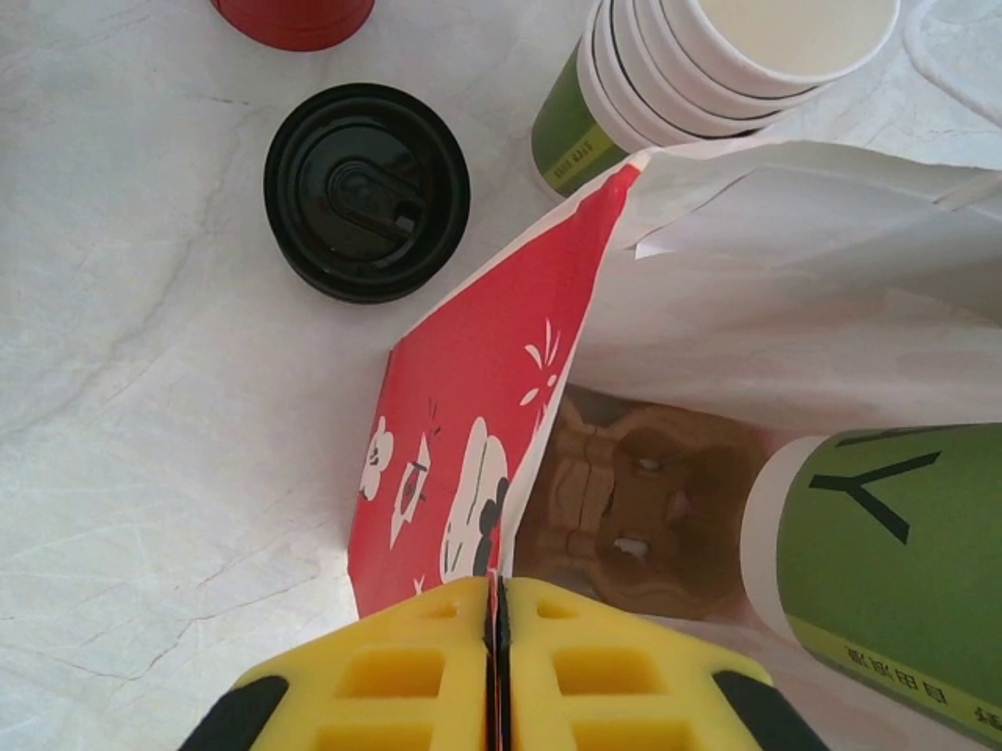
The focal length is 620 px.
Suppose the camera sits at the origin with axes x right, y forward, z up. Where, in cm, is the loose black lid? -5.7, 28.1, 8.5
